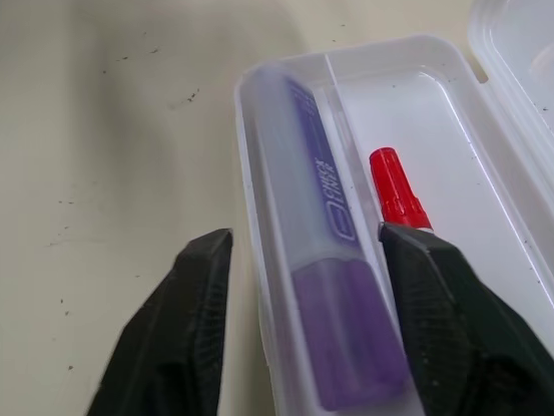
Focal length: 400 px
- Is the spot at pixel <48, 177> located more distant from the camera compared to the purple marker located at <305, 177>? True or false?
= true
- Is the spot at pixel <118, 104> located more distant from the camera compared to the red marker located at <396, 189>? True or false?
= true
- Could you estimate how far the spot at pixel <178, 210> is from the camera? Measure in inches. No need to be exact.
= 6
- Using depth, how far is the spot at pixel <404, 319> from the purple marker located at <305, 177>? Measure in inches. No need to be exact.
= 2
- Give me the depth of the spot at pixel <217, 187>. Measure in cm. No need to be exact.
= 14
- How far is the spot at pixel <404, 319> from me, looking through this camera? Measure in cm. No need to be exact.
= 9
